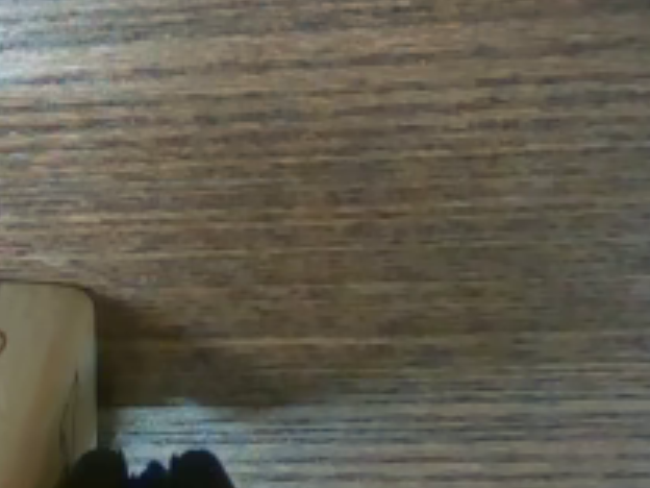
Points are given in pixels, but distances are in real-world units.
Pixel x=504, y=326 and pixel x=395, y=452 are 2 centimetres apart.
The z-distance from the camera to pixel x=373, y=114 is 9 centimetres.
The image puts pixel x=432, y=430 at a depth of 11 centimetres.
Taking depth into account, pixel x=95, y=254 and pixel x=514, y=279 are 4 centimetres apart.
